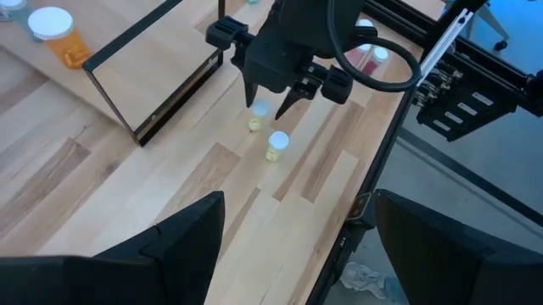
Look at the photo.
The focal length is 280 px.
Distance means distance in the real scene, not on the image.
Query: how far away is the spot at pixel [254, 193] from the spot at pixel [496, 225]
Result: 158.1 centimetres
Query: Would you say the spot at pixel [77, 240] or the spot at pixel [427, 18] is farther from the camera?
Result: the spot at pixel [427, 18]
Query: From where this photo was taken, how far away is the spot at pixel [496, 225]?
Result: 141.1 centimetres
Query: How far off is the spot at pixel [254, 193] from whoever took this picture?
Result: 40.9 centimetres
